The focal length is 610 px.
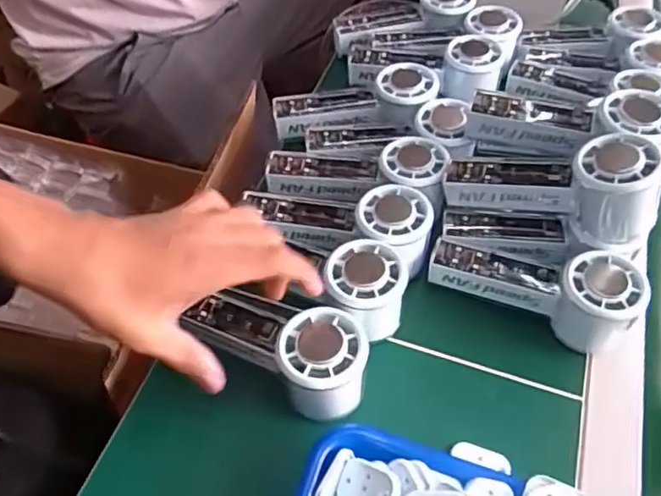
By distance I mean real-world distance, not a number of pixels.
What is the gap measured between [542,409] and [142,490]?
0.927 feet

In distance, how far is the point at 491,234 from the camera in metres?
0.47

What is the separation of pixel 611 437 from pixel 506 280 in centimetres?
15.1

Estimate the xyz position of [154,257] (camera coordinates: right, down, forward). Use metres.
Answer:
(-0.098, 0.005, 0.340)

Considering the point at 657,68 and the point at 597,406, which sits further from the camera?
the point at 657,68

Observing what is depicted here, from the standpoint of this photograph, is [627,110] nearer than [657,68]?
Yes

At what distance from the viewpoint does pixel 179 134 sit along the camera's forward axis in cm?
86.0

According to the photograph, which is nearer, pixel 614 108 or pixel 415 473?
pixel 415 473

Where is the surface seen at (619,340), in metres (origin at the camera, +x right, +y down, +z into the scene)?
(0.214, 0.069, 0.443)

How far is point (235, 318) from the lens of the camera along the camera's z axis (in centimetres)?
41.8

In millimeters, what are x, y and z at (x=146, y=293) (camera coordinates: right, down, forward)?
(-101, 25, 338)

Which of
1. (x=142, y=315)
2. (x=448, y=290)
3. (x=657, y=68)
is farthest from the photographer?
(x=657, y=68)

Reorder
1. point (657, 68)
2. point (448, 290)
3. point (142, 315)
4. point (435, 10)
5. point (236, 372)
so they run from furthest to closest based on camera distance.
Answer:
point (435, 10) → point (657, 68) → point (448, 290) → point (236, 372) → point (142, 315)

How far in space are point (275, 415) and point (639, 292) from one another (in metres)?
0.26

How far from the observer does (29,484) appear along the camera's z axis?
1.266ft

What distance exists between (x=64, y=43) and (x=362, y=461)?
0.73m

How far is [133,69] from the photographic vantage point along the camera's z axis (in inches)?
33.08

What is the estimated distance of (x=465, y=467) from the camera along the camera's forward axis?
36.6 cm

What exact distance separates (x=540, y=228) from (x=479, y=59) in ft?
0.63

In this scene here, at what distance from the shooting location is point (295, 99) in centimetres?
56.2

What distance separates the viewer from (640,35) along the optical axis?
602 millimetres

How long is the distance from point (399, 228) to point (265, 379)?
14.4cm

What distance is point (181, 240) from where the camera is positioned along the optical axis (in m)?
0.35
